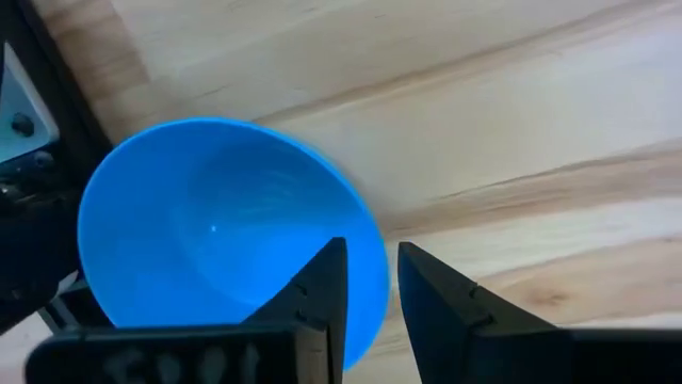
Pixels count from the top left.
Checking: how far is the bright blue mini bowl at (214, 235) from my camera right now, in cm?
17.0 centimeters
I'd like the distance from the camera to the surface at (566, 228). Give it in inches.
6.1 inches
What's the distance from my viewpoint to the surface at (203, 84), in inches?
5.8 inches
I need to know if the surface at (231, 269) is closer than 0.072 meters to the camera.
Nope
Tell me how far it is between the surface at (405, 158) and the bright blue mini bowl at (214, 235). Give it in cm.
9.9 centimeters
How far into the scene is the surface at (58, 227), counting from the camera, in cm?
14.0 centimeters
